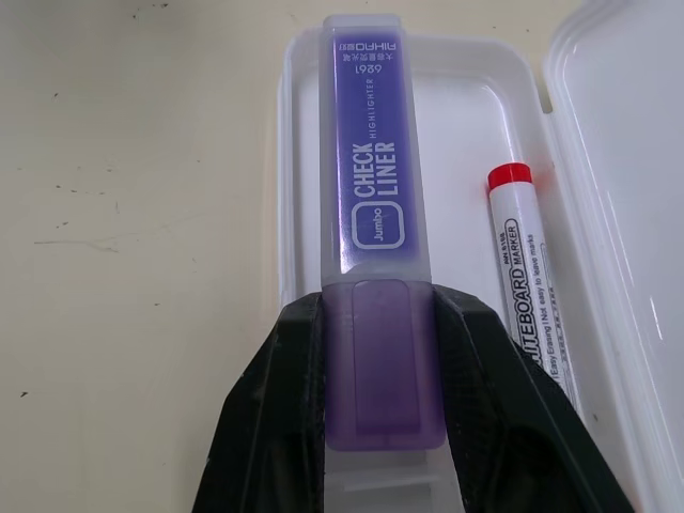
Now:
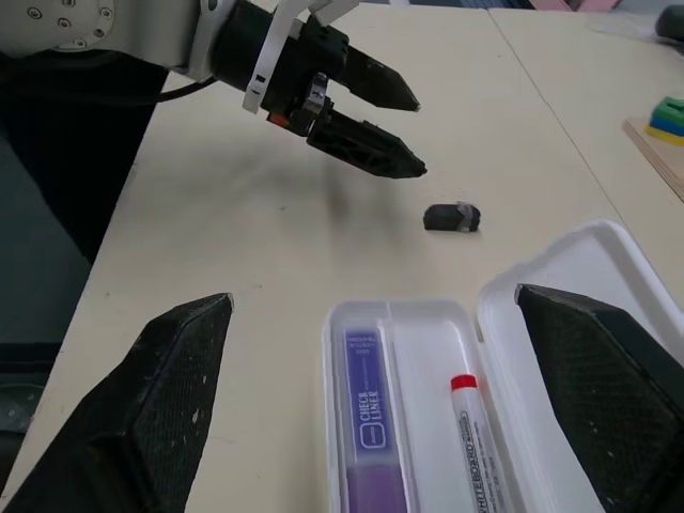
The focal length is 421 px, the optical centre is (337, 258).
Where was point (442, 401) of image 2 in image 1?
[473, 208]
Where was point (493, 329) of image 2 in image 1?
[568, 96]
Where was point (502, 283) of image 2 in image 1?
[597, 10]
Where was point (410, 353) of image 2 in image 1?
[426, 131]
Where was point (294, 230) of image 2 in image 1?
out of view
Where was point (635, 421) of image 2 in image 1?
on the gripper
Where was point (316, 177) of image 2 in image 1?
out of view
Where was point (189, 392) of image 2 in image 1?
on the gripper
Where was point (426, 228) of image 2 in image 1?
out of view
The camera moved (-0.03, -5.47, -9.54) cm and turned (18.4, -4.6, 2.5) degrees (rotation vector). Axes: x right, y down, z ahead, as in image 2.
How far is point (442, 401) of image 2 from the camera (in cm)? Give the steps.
Match in image 1: (473, 208)
Lens distortion: small
With the camera's turn undone = (473, 208) rotated by (-18.4, 4.6, -2.5) degrees = (514, 338)
Parallax in x = 514 - 442 = 72 px
Pixels from centre = 514 - 337 = 177 px
Depth = (focal length · move right - pixels from centre · move ahead) / parallax = (421 · (-0.03) - 177 · (-9.54)) / 72 = (-12.63 - (-1688.58)) / 72 = 1675.95 / 72 = 23.3 cm
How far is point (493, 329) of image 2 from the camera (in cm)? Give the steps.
Match in image 1: (568, 96)
Lens distortion: small
With the camera's turn undone = (568, 96) rotated by (-18.4, 4.6, -2.5) degrees = (591, 225)
Parallax in y = 225 - 329 = -104 px
Pixels from centre = 225 - 258 = -33 px
Depth = (focal length · move down - pixels from centre · move ahead) / parallax = (421 · (-5.47) - (-33) · (-9.54)) / (-104) = (-2302.87 - 314.82) / (-104) = -2617.69 / (-104) = 25.2 cm
